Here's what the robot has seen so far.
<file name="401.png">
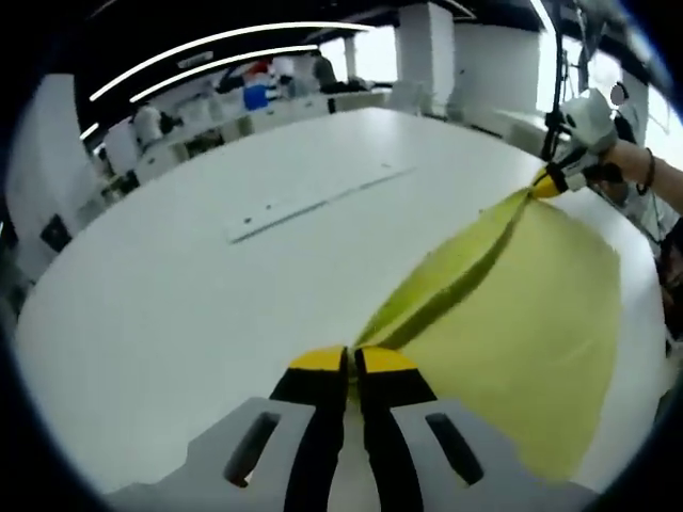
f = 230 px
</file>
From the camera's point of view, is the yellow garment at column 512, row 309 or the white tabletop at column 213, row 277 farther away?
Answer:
the white tabletop
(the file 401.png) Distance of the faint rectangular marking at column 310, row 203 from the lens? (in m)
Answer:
0.278 m
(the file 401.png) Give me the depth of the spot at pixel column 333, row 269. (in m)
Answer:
0.195 m
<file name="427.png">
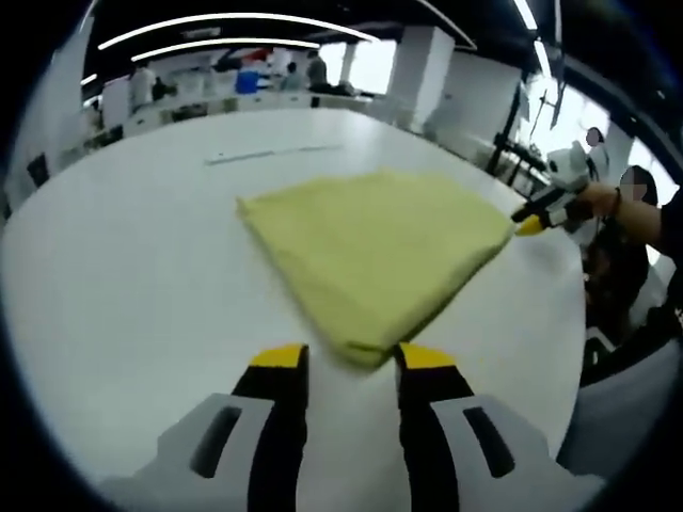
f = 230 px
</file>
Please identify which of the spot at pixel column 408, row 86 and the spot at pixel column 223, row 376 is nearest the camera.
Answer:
the spot at pixel column 223, row 376
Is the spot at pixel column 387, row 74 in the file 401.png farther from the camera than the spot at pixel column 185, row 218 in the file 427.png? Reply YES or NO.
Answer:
YES
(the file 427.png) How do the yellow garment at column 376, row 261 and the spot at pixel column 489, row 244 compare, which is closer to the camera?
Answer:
the yellow garment at column 376, row 261
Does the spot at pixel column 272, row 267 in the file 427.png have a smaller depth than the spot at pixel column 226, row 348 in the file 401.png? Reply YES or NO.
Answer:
NO
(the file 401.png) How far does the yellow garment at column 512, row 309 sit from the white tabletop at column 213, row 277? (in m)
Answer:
0.265 m
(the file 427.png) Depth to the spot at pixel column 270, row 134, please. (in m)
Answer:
0.466 m
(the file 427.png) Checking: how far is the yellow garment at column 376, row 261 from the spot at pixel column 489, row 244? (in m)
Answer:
0.181 m
